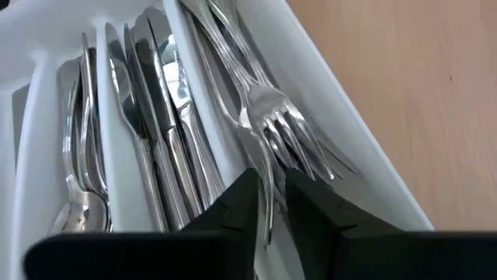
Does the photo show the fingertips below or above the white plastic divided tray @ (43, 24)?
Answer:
In the photo, the fingertips are below the white plastic divided tray @ (43, 24).
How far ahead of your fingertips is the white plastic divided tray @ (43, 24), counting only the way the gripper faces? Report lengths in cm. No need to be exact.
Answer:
Approximately 12cm.
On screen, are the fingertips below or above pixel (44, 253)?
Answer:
In the photo, the fingertips are above pixel (44, 253).
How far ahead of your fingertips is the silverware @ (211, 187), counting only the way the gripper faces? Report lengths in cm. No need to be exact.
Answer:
Approximately 2cm.
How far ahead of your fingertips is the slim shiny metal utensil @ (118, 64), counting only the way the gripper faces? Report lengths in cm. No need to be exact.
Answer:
Approximately 10cm.
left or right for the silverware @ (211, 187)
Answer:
Should be left.
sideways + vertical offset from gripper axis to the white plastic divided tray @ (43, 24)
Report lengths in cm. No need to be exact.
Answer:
You'd move 17cm left and 7cm up.
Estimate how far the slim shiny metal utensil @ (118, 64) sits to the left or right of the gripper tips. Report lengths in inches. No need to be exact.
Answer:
Looks like 4in left.
